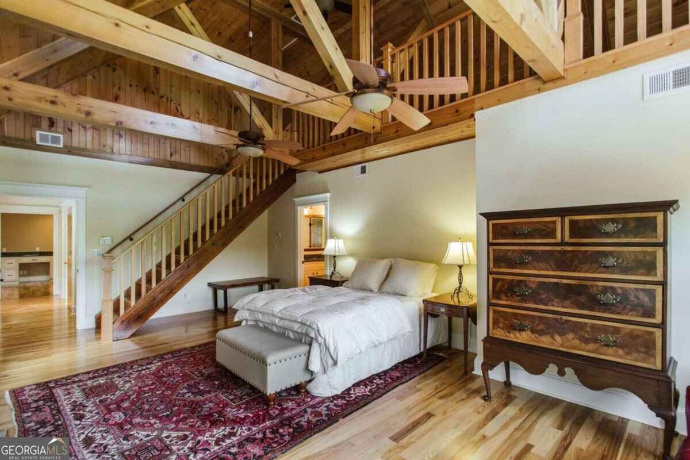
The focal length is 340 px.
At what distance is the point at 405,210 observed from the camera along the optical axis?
4730mm

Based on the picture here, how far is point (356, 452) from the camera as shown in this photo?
2094 millimetres

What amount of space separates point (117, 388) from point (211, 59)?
2.95m

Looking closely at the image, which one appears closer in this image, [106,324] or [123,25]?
[123,25]

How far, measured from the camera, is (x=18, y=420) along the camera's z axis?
2445 millimetres

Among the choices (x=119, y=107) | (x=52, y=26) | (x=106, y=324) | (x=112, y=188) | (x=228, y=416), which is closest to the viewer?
(x=52, y=26)

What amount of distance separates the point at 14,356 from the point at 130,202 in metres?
2.59

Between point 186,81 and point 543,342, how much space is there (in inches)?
261

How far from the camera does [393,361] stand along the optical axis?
3.40 metres

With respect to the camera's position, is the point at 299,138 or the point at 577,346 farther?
the point at 299,138

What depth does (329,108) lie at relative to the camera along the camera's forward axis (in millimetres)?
3648

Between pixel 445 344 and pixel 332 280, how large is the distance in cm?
192

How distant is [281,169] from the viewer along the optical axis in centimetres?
633

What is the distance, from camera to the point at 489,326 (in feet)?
8.75

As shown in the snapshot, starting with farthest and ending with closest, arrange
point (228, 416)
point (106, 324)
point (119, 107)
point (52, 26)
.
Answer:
point (106, 324), point (119, 107), point (228, 416), point (52, 26)

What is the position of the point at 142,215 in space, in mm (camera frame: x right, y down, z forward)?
(-3429, -248, 5676)

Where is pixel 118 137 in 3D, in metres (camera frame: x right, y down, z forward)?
(-3.59, -1.47, 5.32)

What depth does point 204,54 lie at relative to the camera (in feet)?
8.75

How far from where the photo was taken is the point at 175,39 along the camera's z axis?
252 cm

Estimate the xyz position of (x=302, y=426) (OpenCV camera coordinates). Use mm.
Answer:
(-303, 1389, 2373)

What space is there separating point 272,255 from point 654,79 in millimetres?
6178

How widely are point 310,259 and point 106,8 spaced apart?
5.43 metres

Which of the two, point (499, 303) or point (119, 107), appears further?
point (119, 107)
